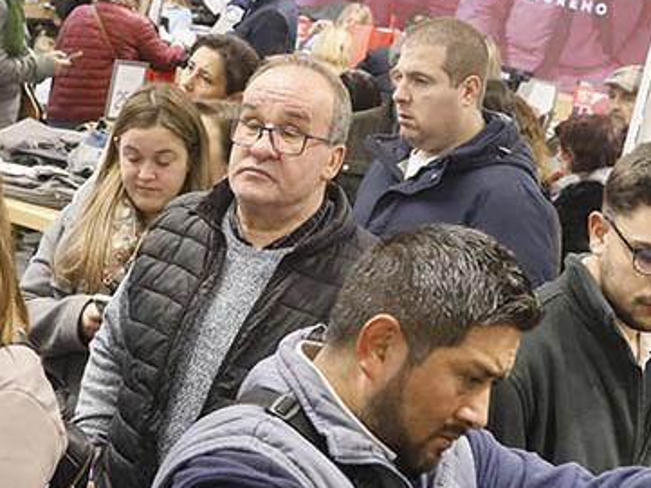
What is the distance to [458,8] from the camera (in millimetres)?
12105

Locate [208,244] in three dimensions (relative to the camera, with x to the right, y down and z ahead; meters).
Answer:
(-0.24, 0.00, 3.24)

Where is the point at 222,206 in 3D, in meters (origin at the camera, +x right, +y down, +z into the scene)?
(-0.21, -0.08, 3.28)

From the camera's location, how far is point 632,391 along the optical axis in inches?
124

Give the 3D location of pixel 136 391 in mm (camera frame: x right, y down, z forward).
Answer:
(-377, 294, 3196)

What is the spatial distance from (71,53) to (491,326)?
527 cm

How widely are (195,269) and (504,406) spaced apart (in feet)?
2.19

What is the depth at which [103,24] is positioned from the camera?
6844 millimetres

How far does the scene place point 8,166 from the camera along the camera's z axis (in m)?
5.90

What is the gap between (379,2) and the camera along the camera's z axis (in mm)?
12170

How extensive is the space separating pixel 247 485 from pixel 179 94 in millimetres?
2355

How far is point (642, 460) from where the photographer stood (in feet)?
10.4

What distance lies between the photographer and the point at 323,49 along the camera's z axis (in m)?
8.48

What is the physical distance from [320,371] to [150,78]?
4.68m

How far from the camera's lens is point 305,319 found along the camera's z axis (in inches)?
121

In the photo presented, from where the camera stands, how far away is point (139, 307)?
324cm
